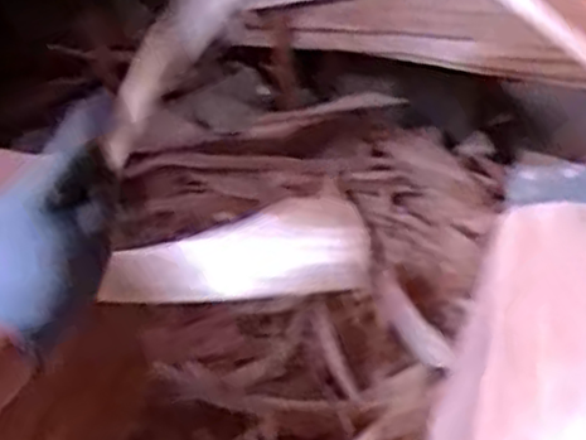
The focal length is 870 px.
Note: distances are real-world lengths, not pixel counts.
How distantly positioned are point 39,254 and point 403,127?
1.65 m

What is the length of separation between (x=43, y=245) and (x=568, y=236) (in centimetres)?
47.1

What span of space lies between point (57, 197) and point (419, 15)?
1258 mm

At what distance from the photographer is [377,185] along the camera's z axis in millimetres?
1965

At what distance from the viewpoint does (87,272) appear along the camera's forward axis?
0.57 meters

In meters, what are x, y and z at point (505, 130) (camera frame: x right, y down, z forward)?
(0.541, -0.230, 2.175)

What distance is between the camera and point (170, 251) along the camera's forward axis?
0.74 meters

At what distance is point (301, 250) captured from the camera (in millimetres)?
731

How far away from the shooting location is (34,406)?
0.99 m

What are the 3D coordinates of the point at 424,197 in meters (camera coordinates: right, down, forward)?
(0.295, -0.052, 1.943)

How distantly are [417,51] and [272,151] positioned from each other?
42.4 cm

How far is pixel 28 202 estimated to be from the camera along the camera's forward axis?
1.790ft

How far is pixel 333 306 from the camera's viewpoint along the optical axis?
5.884 ft

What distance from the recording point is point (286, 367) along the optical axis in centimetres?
167.9

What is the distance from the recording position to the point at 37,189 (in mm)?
546

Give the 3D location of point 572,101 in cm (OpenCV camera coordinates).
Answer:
(68.7, -29.6, 208.3)
